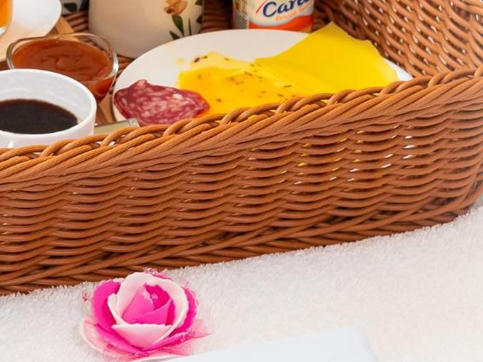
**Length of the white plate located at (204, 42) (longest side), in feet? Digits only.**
0.6

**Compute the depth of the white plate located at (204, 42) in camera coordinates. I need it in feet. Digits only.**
4.6

